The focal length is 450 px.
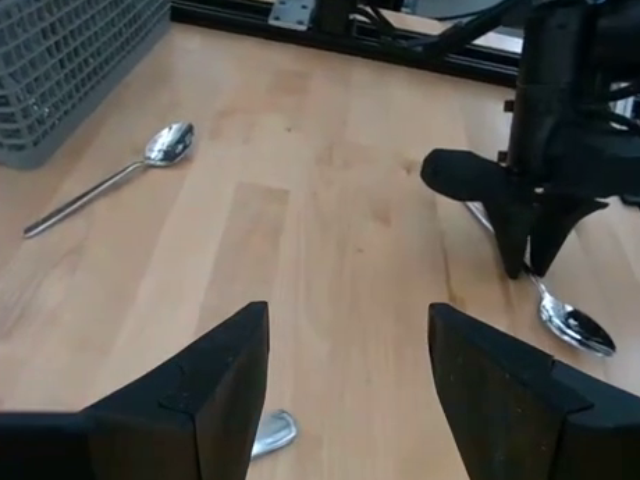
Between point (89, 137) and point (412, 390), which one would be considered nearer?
point (412, 390)

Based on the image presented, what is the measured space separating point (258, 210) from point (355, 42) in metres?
0.338

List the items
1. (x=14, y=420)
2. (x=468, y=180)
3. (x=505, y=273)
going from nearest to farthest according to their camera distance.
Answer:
(x=14, y=420), (x=468, y=180), (x=505, y=273)

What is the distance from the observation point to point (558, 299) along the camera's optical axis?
0.370 meters

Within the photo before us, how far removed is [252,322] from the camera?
9.1 centimetres

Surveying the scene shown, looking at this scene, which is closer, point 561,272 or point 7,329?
point 7,329

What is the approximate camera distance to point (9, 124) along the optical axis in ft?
1.137

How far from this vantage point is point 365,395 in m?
0.300

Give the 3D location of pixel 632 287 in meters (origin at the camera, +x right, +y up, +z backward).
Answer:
(0.285, -0.043, -0.411)

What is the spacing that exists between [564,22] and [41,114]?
0.400 metres

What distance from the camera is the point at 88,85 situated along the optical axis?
1.397ft

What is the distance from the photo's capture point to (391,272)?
1.234 feet

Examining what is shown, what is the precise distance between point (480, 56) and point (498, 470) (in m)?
0.676

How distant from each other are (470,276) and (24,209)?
37.1 centimetres

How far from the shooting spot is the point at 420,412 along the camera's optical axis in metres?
0.299

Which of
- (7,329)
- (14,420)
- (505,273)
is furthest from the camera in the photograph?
(505,273)

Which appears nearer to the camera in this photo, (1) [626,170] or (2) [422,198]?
(1) [626,170]

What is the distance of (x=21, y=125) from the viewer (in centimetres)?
35.1

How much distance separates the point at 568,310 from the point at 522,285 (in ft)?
0.138

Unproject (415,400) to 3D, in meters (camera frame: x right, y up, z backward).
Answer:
(0.064, -0.109, -0.305)

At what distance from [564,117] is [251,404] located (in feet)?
1.036

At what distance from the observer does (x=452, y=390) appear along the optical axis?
0.318 ft

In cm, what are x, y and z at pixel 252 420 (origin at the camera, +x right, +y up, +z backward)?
(-1.3, -3.5, -8.6)
